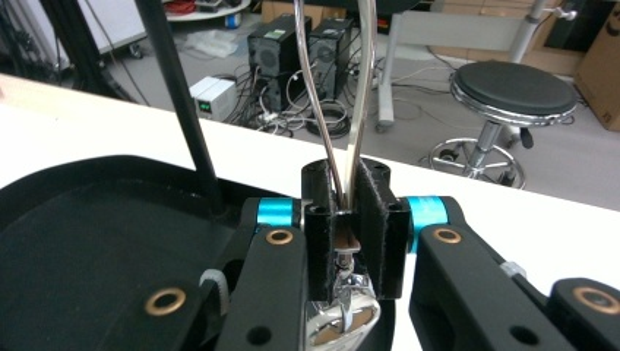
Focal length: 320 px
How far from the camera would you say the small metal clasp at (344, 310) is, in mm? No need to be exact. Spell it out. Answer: one hundred millimetres
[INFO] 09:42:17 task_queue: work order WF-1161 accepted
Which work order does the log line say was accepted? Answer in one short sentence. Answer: The accepted work order is WF-1161.
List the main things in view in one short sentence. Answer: In view are a black gripper, a shiny metal item, a black tray, a white table, a stool, cables, dark boxy equipment and a cardboard box.
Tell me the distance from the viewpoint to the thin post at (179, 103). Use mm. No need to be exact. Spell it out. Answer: one hundred seventy-six millimetres
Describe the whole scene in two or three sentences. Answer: A black gripper with bright blue bands holds a shiny metal item above a white table, with a black tray on the left. Behind the table, a round stool, dark boxy equipment and a tangle of cables sit on a grey floor.
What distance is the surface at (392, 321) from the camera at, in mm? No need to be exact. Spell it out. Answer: one hundred seventy-two millimetres
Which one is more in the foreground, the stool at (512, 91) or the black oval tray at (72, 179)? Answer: the black oval tray
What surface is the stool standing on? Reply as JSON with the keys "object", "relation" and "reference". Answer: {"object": "stool", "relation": "on", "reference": "grey floor"}
